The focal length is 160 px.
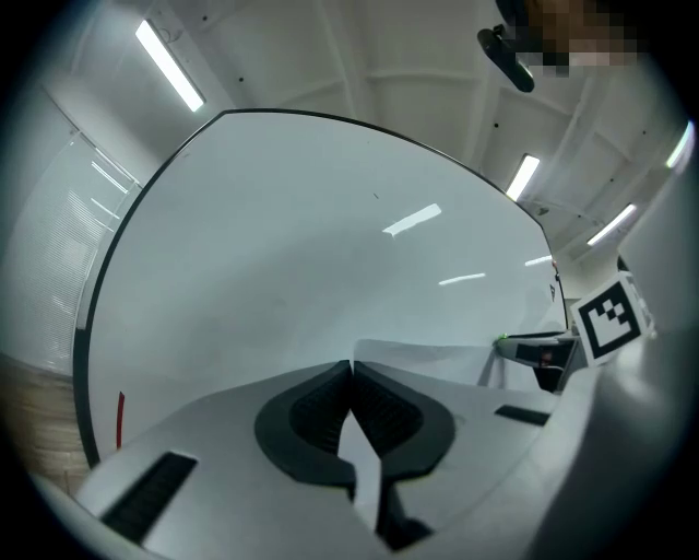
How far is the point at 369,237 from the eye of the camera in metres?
0.211

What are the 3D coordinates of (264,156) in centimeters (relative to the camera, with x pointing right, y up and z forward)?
(-14.5, 21.1, 22.7)

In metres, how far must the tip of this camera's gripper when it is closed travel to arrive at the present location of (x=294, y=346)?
0.078

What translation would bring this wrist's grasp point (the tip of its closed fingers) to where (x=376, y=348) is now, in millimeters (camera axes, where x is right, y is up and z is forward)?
(21, -20, 57)

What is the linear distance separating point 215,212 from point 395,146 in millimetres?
390

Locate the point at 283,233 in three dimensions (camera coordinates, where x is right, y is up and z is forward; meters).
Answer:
(-0.080, 0.056, 0.189)

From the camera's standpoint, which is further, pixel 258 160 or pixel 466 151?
pixel 466 151

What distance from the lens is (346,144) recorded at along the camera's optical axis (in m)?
0.277

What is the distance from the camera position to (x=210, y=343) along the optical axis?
0.446ft

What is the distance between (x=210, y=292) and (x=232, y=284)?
0.092 feet

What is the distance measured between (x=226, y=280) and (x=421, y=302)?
0.758 ft

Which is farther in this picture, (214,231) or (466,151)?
(466,151)

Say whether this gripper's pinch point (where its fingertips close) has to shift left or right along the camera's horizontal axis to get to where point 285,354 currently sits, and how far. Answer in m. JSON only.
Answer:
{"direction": "left", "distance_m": 0.071}

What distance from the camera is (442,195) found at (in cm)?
28.6

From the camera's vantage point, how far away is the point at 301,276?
178 millimetres

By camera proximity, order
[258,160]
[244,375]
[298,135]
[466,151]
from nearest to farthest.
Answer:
[244,375], [258,160], [298,135], [466,151]

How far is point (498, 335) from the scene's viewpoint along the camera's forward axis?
0.671 feet

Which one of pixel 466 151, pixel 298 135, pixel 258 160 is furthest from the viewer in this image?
pixel 466 151

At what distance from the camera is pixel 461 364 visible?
177 millimetres

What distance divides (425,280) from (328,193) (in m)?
0.184

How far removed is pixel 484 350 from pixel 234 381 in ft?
1.051

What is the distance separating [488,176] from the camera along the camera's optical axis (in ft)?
6.722

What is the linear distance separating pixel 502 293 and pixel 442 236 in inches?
6.34

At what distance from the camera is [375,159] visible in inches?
10.89

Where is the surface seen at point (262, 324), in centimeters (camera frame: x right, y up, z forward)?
(-8.8, -4.6, 15.4)

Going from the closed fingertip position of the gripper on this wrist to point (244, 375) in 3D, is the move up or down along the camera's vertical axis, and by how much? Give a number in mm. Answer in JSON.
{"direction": "down", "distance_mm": 42}

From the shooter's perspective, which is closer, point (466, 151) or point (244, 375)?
point (244, 375)
